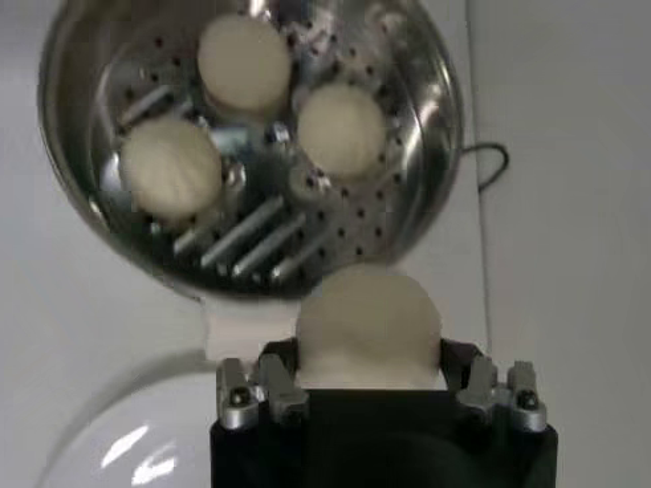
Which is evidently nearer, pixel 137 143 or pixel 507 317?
pixel 137 143

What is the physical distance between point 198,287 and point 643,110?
0.666 metres

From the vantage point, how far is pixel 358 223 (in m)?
0.375

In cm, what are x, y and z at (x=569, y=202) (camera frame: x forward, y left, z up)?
(56.7, -33.0, 5.6)

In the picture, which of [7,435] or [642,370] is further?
[642,370]

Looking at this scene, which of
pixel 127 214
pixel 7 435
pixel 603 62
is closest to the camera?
pixel 127 214

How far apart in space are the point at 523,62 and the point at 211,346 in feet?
1.827

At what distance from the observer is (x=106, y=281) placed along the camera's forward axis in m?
0.474

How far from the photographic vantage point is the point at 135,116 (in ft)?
1.208

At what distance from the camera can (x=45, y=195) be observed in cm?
48.3

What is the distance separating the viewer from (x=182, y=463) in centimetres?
44.4

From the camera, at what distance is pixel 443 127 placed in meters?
0.340

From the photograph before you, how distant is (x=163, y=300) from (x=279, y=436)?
1.224 feet

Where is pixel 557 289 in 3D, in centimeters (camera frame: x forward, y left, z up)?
(53.8, -29.7, -5.8)

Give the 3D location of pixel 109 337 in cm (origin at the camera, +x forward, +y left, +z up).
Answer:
(46.3, 22.5, -9.7)

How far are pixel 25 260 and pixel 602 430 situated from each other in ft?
2.252

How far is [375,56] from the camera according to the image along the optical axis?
0.377m

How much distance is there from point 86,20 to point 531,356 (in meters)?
0.552

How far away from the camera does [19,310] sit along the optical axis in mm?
456

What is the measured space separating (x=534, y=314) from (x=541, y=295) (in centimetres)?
2.7

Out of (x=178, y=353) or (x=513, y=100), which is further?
(x=513, y=100)

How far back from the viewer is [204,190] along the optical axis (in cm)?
33.7

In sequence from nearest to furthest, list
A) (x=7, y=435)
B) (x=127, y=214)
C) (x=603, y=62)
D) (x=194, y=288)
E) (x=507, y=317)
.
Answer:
(x=194, y=288) < (x=127, y=214) < (x=7, y=435) < (x=507, y=317) < (x=603, y=62)
